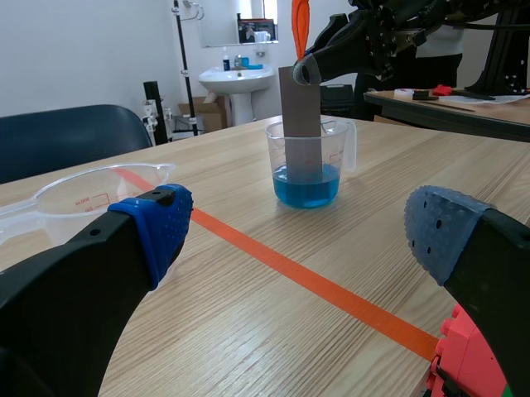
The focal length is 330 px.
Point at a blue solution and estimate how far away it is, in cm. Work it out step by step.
Pixel: (315, 193)
Opposite edges: (274, 187), (338, 185)
Apparent size = √((338 - 274)² + (187 - 185)²) = 64 px
Actual size ≈ 7.3 cm
Depth = focal length · actual size / apparent size = 330 · 7.3 / 64 = 37.6 cm
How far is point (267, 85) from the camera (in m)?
2.60
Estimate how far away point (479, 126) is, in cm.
69.5
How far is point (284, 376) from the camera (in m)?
0.18
